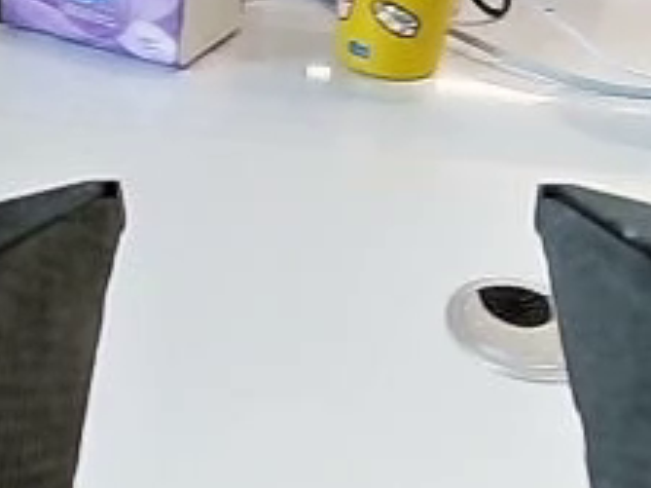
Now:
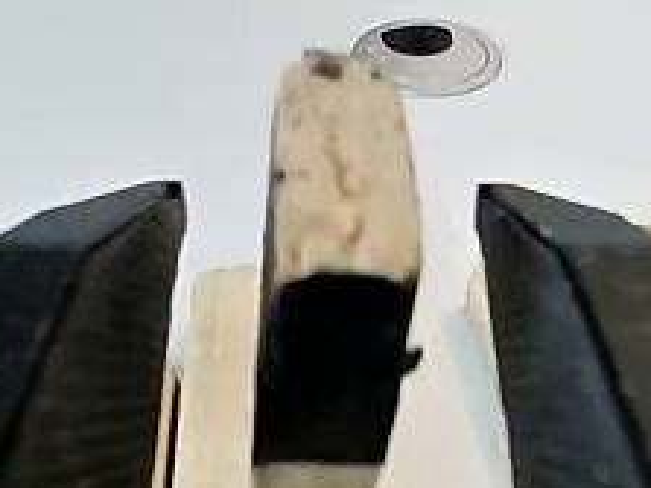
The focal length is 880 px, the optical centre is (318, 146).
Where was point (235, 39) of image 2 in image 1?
[326, 269]
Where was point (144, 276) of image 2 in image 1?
on the gripper
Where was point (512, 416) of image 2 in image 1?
on the gripper
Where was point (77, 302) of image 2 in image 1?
on the gripper
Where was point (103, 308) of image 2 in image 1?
on the gripper
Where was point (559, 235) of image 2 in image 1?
on the gripper
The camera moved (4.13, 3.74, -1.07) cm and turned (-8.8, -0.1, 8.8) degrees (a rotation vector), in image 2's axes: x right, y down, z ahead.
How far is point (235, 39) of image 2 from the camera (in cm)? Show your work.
In image 1: (326, 269)
Lens distortion: small
Corrected for the turn = (326, 269) rotated by (8.8, 0.1, -8.8) degrees = (336, 131)
Parallax in x = 336 − 235 = 101 px
Pixels from centre = 336 − 318 = 18 px
Depth = (focal length × move right − pixels from centre × move ahead) ÷ parallax = (880 × 4.13 − 18 × (-1.07)) ÷ 101 = (3634.4 − (-19.26)) ÷ 101 = 3653.66 ÷ 101 = 36.2 cm
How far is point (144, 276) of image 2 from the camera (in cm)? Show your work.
In image 1: it moves with the camera, so can't triangulate
Depth by eye ≈ 8.6 cm
